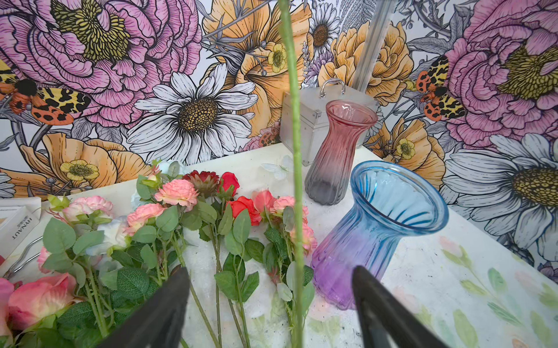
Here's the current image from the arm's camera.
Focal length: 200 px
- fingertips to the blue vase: 21.6 cm
